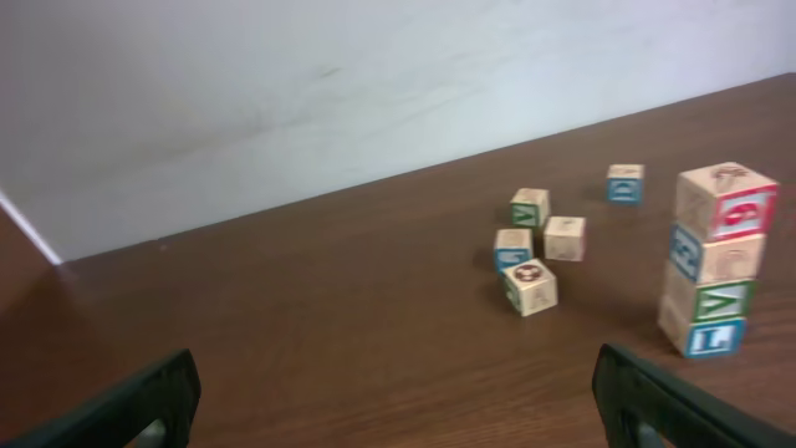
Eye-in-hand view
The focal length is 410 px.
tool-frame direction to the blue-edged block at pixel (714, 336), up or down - down
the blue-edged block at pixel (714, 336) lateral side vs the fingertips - right
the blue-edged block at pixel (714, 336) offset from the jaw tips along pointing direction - 124 mm
